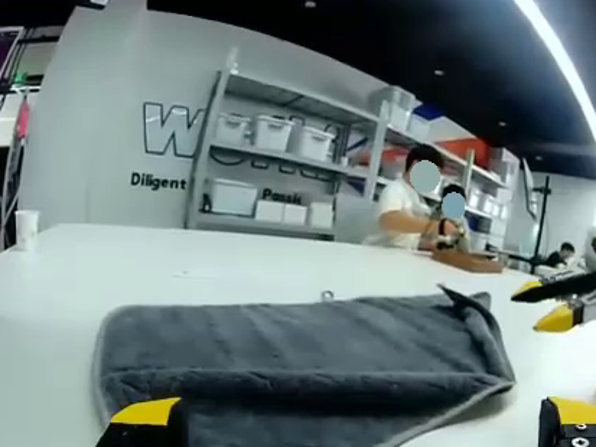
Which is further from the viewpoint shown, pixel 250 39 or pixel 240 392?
pixel 250 39

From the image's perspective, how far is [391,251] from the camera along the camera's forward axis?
141.4cm

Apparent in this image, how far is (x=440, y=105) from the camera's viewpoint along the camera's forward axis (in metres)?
3.863

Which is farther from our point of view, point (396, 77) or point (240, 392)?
point (396, 77)

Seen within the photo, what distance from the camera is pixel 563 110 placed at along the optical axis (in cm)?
269.2

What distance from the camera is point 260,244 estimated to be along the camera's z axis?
3.455 feet

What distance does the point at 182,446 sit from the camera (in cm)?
8.3

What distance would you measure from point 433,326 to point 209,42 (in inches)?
123.00

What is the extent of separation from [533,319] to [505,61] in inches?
124.18

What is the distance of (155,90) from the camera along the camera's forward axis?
95.64 inches

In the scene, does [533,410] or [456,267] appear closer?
[533,410]

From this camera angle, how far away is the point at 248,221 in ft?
8.108

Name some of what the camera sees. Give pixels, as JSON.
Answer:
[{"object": "white tabletop", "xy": [7, 356]}]

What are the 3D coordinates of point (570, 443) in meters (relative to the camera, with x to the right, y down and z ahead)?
(0.076, 0.062, 0.042)

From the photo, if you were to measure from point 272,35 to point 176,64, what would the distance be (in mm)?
1038

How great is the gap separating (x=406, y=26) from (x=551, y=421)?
3233 millimetres

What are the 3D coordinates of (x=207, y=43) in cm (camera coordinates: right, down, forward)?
(-97.4, -178.0, 255.8)

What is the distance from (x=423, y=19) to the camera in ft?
7.315
